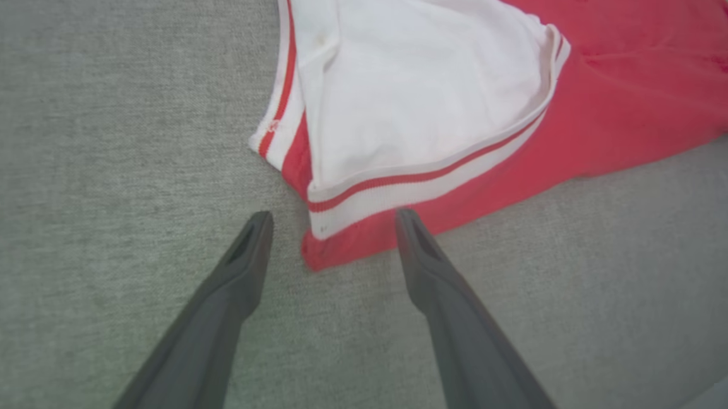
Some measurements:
Would you say the white sleeve at <413, 99> lies more than 20 centimetres from where the camera is? Yes or no?
no

Is it more than 8 centimetres from the camera to pixel <254, 122>? Yes or no?
yes

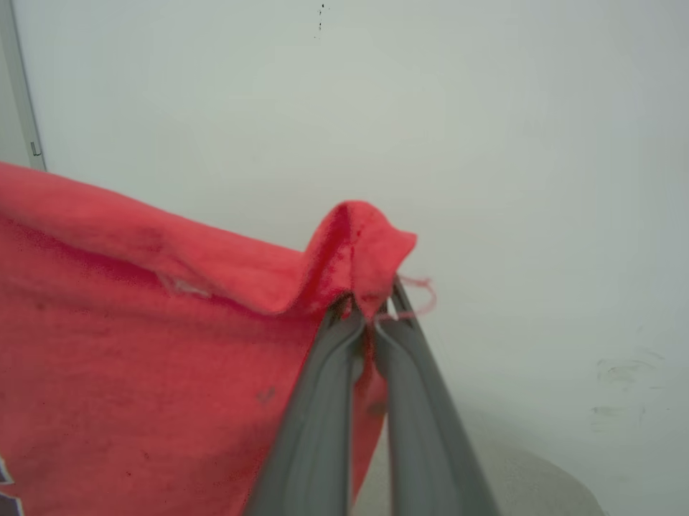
Would you say pixel <342, 185> lies more than 40 centimetres from where the camera is? Yes or no?
yes

Is it more than 80 centimetres from the camera to pixel <390, 201>? Yes or no?
no

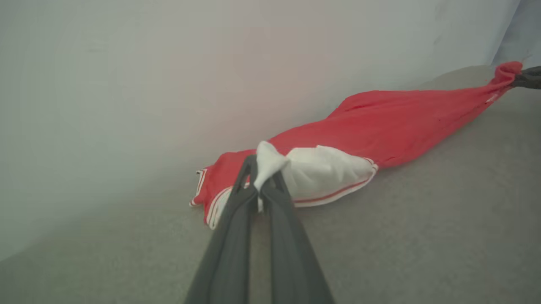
Would you say pixel <266, 98> lies more than 90 centimetres from where the camera is? Yes or no?
no

Is it more than 50 centimetres from the camera to the pale wall at <127, 85>? Yes or no?
no

